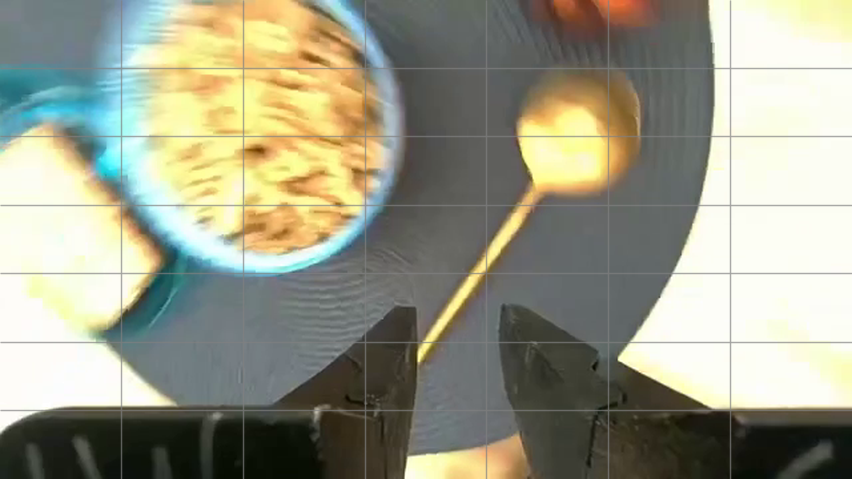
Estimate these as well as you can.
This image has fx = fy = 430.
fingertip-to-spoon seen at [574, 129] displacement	57 millimeters right, then 35 millimeters up, then 102 millimeters forward
